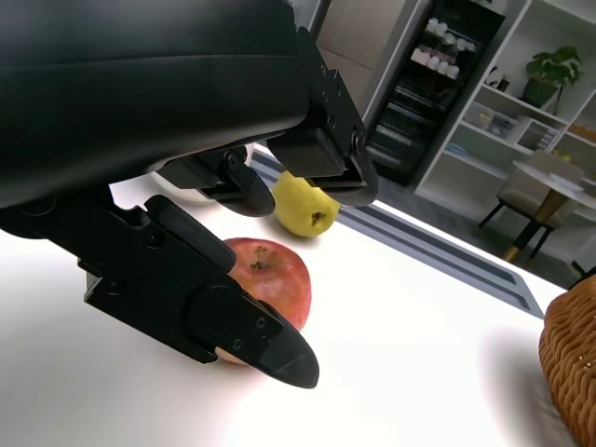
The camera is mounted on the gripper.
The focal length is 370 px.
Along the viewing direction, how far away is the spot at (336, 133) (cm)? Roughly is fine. Depth: 12 cm.
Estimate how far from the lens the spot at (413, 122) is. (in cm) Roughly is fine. Somewhere near 345 cm.
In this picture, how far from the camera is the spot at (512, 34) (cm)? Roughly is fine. 310 cm.
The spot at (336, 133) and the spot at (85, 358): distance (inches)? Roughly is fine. About 6 in apart.
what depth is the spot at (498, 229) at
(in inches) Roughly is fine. Estimated at 140 in.
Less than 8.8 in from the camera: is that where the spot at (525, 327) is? no
